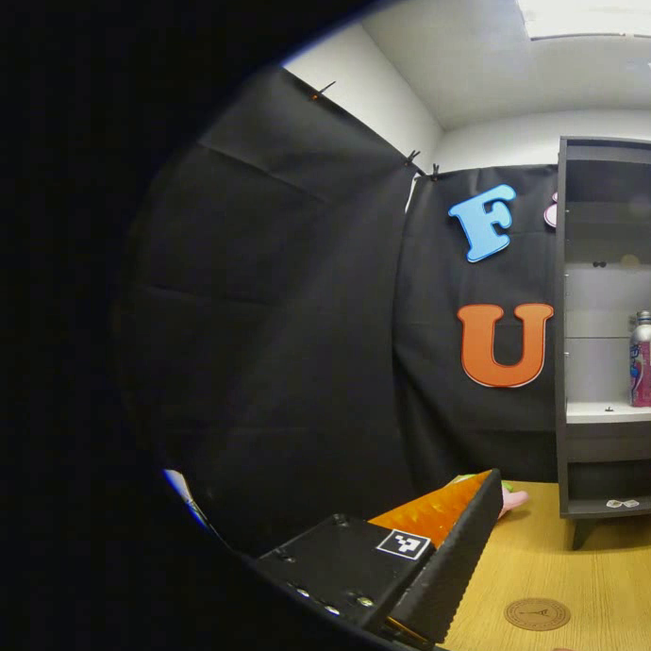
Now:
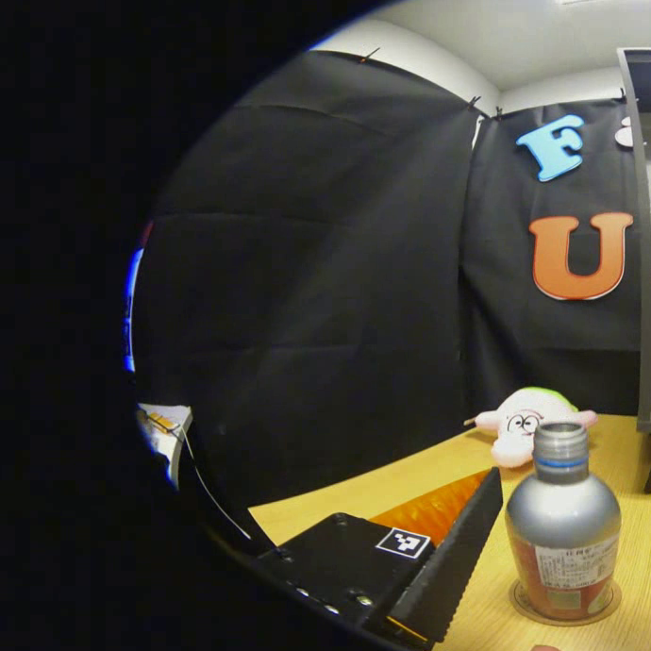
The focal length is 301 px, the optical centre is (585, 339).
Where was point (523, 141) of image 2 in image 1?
[455, 211]
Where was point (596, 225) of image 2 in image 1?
[520, 315]
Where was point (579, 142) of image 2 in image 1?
[509, 220]
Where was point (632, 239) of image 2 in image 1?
[551, 331]
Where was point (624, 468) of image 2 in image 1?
[556, 535]
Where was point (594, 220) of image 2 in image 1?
[518, 310]
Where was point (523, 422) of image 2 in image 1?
hidden
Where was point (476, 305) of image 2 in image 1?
[411, 386]
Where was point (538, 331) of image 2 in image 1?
[469, 413]
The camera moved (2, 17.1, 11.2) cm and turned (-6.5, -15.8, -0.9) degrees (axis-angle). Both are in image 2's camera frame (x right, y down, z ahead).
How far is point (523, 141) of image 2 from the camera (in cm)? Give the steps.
Match in image 1: (455, 211)
Lens distortion: too large to triangulate
Depth by eye ≈ 85.2 cm
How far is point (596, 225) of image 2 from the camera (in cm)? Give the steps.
Match in image 1: (520, 315)
Lens distortion: too large to triangulate
Depth by eye ≈ 75.9 cm
